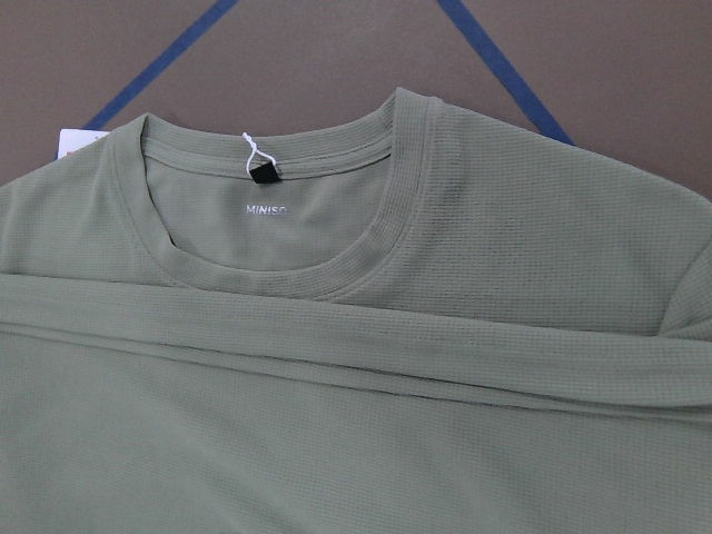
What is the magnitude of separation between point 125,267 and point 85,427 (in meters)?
0.108

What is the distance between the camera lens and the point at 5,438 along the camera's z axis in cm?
35.0

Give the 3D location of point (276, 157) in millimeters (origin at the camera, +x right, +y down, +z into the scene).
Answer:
(-48, -64, 303)

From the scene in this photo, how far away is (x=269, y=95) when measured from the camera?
30.6 cm

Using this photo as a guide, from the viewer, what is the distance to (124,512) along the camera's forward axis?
0.322 metres

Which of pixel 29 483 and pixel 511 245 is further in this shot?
pixel 29 483

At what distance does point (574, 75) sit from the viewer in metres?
0.262

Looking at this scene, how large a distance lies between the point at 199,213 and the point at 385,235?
0.115 m

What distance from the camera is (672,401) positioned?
24.3cm

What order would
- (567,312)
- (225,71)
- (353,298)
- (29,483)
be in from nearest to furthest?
(567,312) < (353,298) < (225,71) < (29,483)

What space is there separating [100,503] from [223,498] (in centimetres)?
8.9

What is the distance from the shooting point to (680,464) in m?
0.242

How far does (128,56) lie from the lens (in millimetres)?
331

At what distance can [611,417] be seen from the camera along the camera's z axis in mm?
251

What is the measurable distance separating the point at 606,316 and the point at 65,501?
1.144ft

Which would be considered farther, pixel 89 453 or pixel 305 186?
pixel 89 453

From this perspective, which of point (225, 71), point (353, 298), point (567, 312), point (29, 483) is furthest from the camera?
point (29, 483)

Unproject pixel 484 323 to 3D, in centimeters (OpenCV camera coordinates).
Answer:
(6.6, 3.0, 26.9)

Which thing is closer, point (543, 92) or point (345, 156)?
point (543, 92)

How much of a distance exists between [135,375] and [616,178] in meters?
0.299

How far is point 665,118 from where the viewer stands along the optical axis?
0.250 metres

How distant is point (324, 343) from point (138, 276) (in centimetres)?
12.8

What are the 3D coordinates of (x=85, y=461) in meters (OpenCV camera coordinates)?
(-0.176, 0.127, 0.331)
